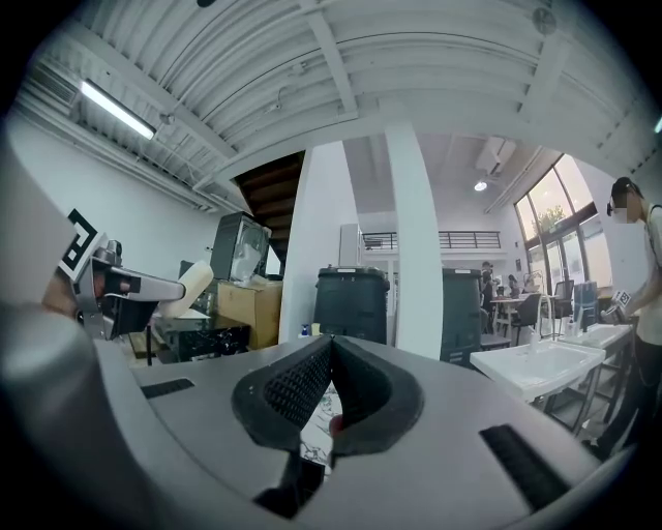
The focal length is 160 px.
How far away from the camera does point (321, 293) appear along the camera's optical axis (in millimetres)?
1212

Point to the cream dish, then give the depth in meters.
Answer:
(192, 278), 0.190 meters

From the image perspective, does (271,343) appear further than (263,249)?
No

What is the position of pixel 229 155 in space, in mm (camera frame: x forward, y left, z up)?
(1775, 1482, 1530)

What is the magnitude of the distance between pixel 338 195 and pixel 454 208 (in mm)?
4953

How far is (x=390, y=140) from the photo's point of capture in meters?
0.93

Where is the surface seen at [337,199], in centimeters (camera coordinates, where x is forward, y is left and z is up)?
(237.8, -10.2, 98.1)

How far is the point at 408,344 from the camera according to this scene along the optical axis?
2.155 feet

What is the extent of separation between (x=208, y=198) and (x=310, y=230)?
273.8 centimetres

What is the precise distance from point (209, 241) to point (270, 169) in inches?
95.77

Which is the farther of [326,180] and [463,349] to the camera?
[326,180]

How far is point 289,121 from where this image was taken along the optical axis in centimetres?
141.4

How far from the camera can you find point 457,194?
401.0cm

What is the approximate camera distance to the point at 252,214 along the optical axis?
8.909 feet

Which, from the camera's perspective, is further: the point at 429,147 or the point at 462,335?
the point at 429,147

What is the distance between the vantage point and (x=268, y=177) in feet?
6.92

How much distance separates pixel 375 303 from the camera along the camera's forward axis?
108.6 cm

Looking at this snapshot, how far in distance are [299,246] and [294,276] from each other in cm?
25.9
